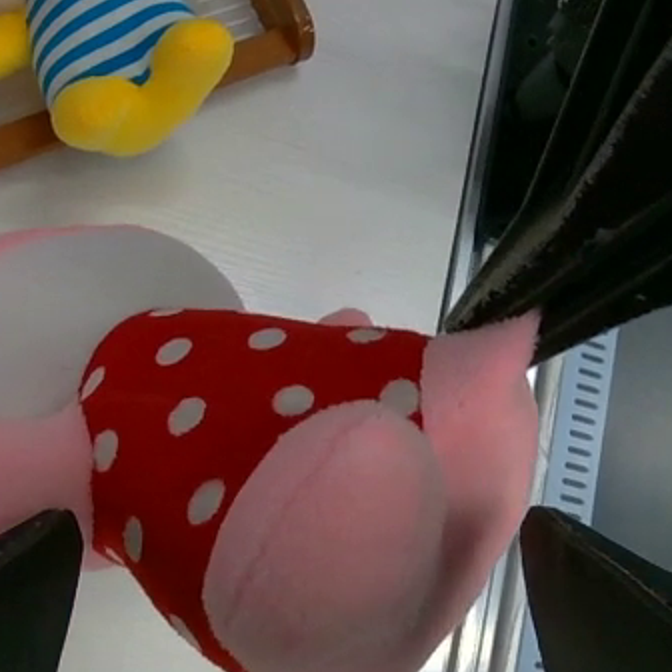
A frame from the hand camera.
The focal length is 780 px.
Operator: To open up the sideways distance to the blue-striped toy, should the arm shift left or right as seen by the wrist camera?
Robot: Right.
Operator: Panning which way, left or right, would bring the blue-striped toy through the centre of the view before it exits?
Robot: Left.
